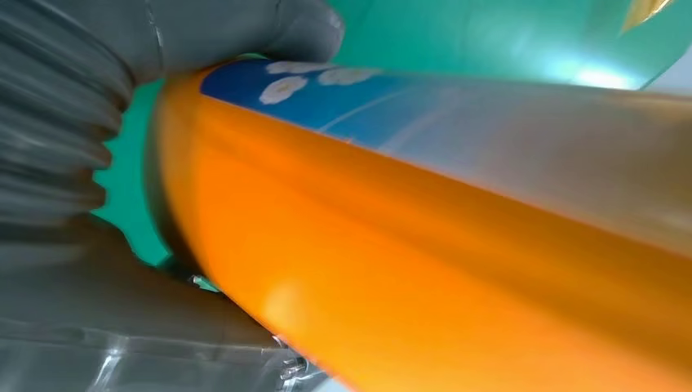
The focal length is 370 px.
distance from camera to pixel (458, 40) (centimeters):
34.9
